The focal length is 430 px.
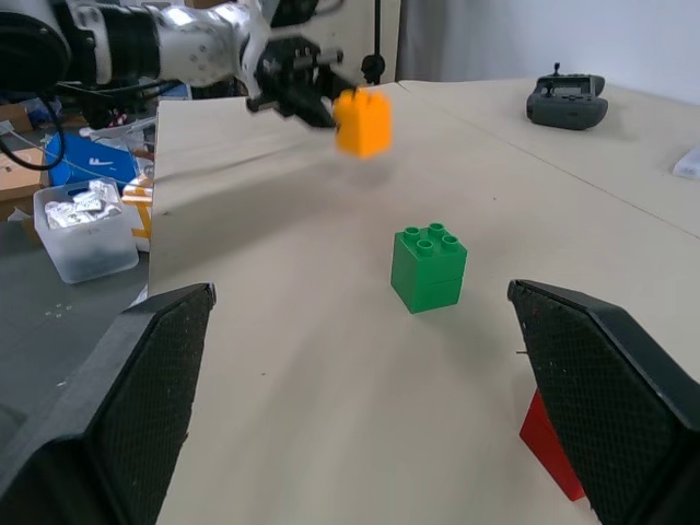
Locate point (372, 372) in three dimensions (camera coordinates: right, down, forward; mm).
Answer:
(14, 54, 214)

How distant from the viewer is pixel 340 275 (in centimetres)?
28.2

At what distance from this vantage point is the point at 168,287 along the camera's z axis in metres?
0.273

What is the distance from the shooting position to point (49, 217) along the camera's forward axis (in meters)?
1.392

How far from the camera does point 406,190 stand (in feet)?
1.265

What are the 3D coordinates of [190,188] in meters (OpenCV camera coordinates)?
(-0.139, -0.066, 0.391)

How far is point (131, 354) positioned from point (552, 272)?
27.5 centimetres

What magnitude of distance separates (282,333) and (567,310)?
17.6 cm

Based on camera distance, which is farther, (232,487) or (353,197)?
(353,197)

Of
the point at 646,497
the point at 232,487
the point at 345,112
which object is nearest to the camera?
the point at 646,497

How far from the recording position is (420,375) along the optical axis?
211 millimetres

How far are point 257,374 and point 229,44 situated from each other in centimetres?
28.5

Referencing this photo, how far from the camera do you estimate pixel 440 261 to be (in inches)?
9.30

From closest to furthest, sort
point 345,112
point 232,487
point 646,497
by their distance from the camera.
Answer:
1. point 646,497
2. point 232,487
3. point 345,112

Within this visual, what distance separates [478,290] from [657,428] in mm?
214

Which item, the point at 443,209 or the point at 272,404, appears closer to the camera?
the point at 272,404

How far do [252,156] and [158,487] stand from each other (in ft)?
1.384

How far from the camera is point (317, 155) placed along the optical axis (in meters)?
0.459

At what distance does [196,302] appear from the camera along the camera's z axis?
0.094 m

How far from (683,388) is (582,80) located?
2.426ft

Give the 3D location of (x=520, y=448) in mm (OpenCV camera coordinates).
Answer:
(72, 77, 177)

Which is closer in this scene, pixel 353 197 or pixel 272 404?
pixel 272 404

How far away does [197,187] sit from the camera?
1.290ft
